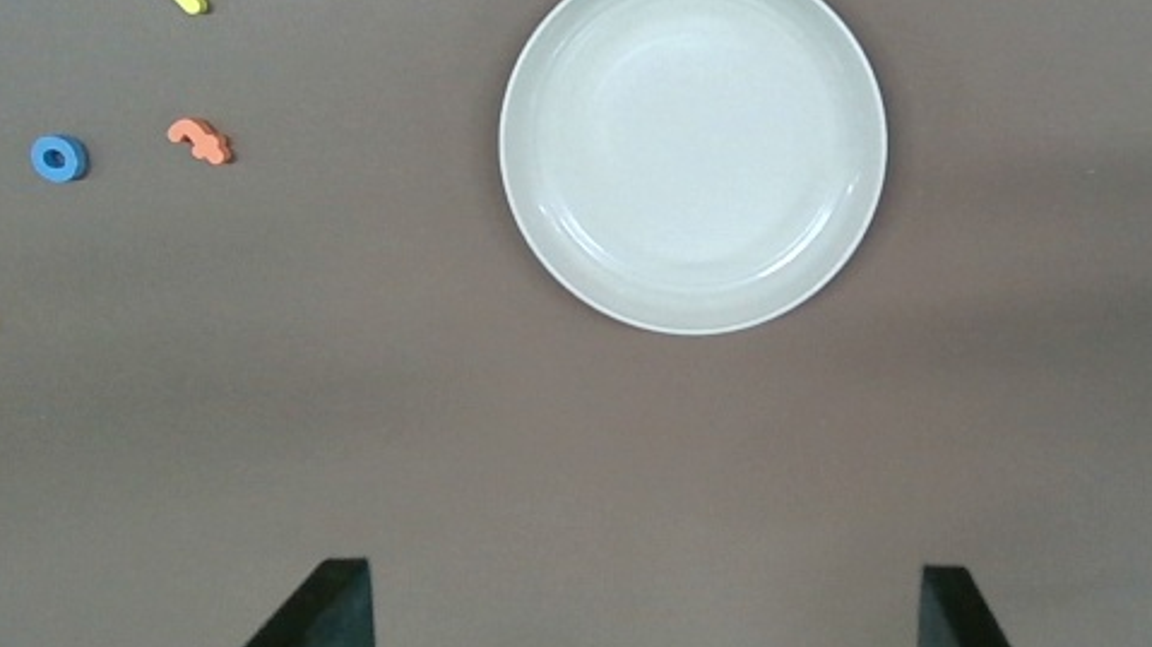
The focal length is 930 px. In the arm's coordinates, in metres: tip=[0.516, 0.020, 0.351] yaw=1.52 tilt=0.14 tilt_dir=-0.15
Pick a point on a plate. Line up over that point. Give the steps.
Plate: at (696, 116)
Where the gripper would land: (698, 195)
Gap right in the picture ≈ -0.001 m
Gap up in the picture ≈ 0.043 m
Picture right, in the arm's axes = (cos(yaw), sin(yaw)) = (cos(1.52), sin(1.52)) = (0.051, 0.999)
Picture up, in the arm's axes = (-sin(yaw), cos(yaw)) = (-0.999, 0.051)
Move = gap right * picture right + gap up * picture up = -0.001 * (0.051, 0.999) + 0.043 * (-0.999, 0.051) = (-0.043, 0.001) m
Target = tip + move = (0.516, 0.020) + (-0.043, 0.001) = (0.473, 0.021) m
Distance to move = sqrt((-0.043)^2 + 0.001^2) = 0.043 m
Lined up before moving (within 0.02 m)? 0.043 >= 0.02, so no
